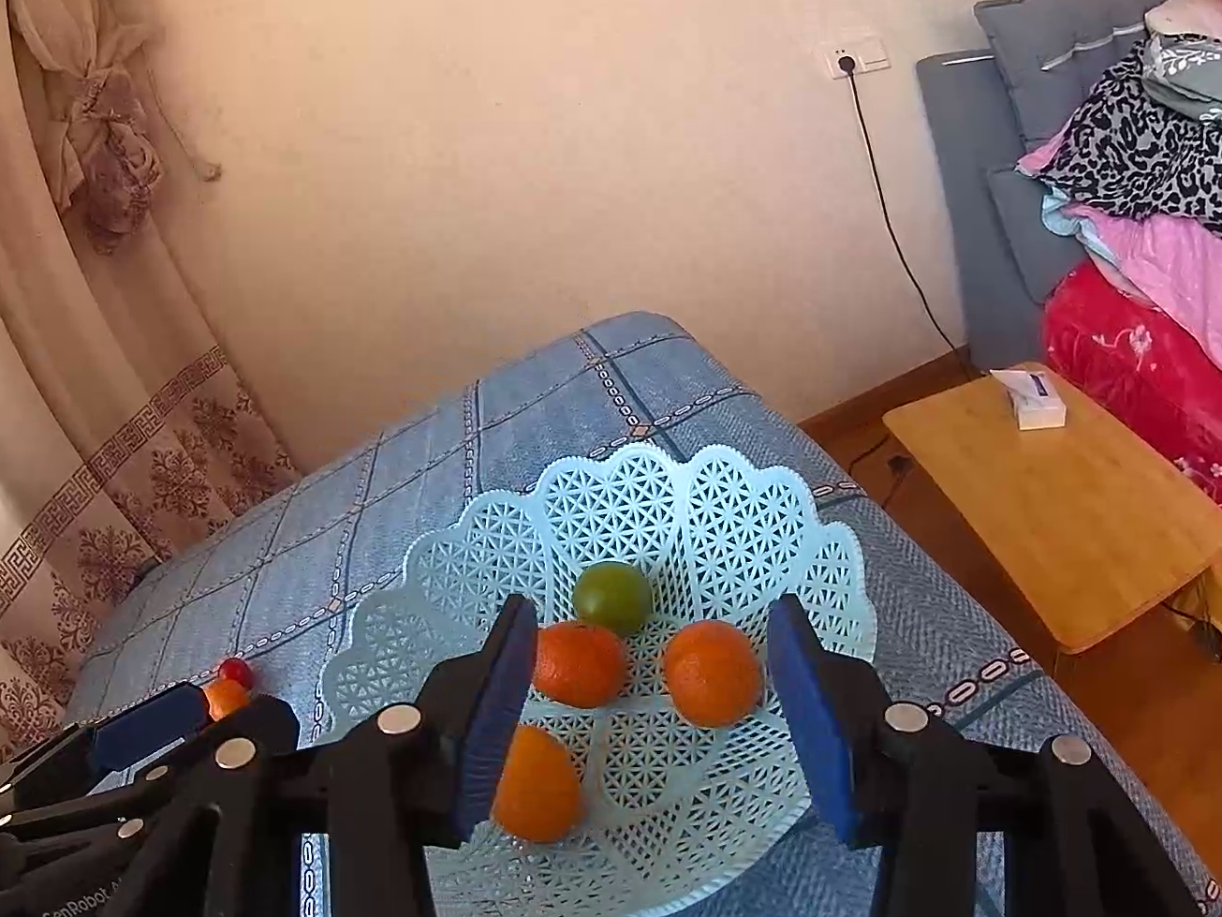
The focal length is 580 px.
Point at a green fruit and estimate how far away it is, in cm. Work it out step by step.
Pixel: (614, 597)
Edges: (577, 581), (650, 610)
Apparent size = √((650 - 577)² + (610 - 581)²) = 79 px
Physical size ≈ 3.4 cm
Depth = focal length · physical size / apparent size = 580 · 3.4 / 79 = 25.0 cm
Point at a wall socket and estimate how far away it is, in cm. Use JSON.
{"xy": [859, 43], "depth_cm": 98.2}
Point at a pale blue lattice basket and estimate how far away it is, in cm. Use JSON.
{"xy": [687, 804], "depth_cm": 17.4}
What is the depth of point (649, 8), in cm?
88.9
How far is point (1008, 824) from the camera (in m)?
0.060
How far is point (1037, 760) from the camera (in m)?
0.065
